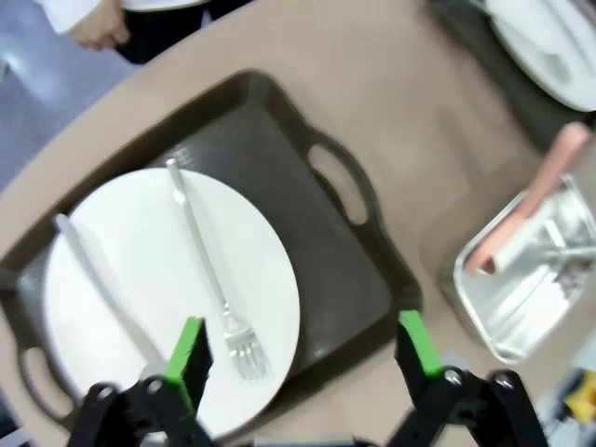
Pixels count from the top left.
Point (573, 326) — depth? (in mm) -> 309 mm
Tell me the distance between point (468, 408) and point (405, 247). (in mm) -> 235 mm
At what distance from the camera does point (43, 311) appear? (in mm) -> 292 mm
Which is farther out, point (405, 247) or point (468, 408)? -> point (405, 247)
Work out which of point (522, 180) and point (417, 294) is closer to the camera. -> point (417, 294)
Camera distance of point (148, 226)? (in mm) -> 291 mm
I'm wondering how far point (573, 326) is from point (522, 180). (in mm) -> 199 mm
From point (417, 294), how far is point (43, 311)? (in mm) -> 388 mm
